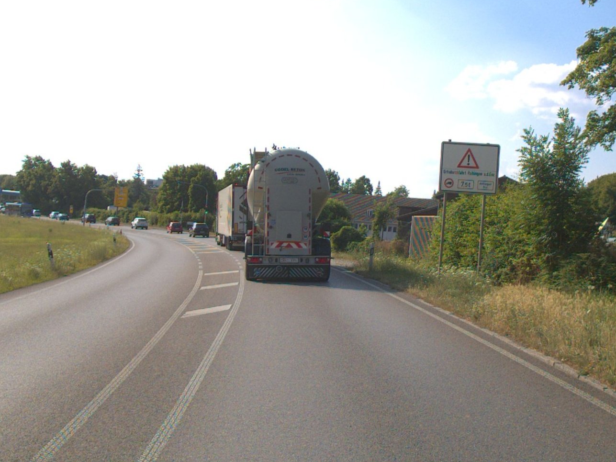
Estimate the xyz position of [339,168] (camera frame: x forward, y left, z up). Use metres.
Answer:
(22.97, -0.95, 1.77)

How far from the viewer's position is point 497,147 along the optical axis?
19782 millimetres

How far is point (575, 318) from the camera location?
1040cm

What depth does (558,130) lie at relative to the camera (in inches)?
777

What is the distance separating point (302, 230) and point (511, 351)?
1262 centimetres

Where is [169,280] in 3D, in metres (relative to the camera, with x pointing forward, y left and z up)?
(23.20, 4.11, -1.40)

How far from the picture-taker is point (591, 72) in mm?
26962

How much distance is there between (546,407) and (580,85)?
69.3ft

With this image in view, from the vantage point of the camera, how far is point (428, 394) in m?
7.31

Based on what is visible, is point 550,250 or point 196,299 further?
point 550,250

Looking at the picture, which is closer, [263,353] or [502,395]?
[502,395]

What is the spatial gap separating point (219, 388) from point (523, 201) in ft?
46.7

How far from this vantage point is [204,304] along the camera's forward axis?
15.8 m

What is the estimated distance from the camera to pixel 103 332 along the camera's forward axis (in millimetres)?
11589

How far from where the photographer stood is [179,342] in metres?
10.6

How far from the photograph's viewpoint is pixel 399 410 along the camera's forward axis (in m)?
6.61

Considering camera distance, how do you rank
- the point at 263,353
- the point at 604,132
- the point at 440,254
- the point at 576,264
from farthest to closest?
the point at 440,254 > the point at 604,132 > the point at 576,264 > the point at 263,353

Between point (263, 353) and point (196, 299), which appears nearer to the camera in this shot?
point (263, 353)

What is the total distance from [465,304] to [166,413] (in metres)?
9.52

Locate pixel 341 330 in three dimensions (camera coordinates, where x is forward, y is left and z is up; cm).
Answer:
(1197, -52, -146)

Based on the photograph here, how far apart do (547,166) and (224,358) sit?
13334 millimetres

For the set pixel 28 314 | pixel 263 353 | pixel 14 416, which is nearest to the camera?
pixel 14 416

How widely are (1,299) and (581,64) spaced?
1996cm
